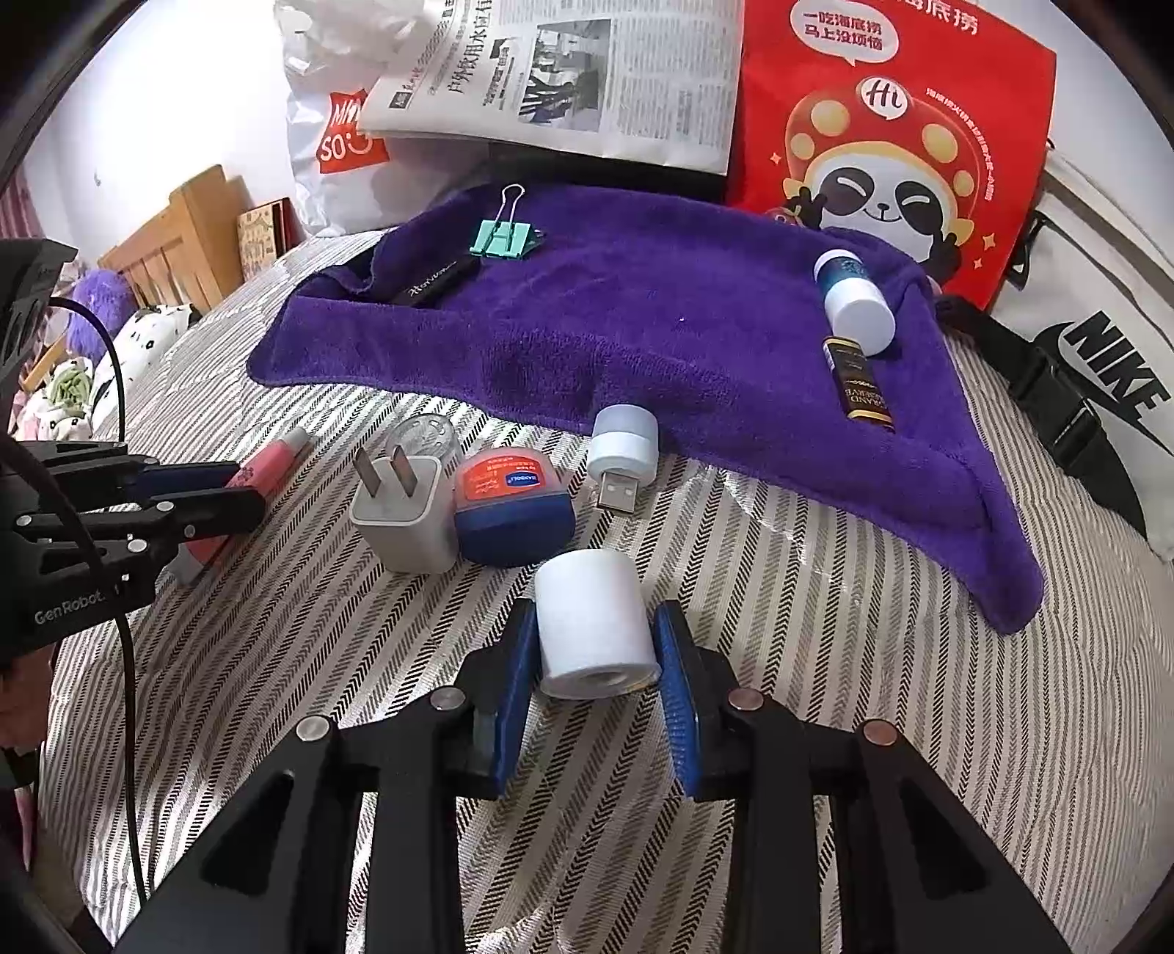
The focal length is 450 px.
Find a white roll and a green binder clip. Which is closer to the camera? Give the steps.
White roll: at (593, 621), depth ≈ 10.1 cm
Green binder clip: at (499, 240), depth ≈ 26.3 cm
Compare the depths: 10.1 < 26.3
Closer: white roll
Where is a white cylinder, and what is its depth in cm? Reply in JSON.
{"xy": [858, 310], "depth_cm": 18.6}
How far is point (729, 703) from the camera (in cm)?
7.6
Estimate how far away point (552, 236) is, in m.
0.287
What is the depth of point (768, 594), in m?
0.132
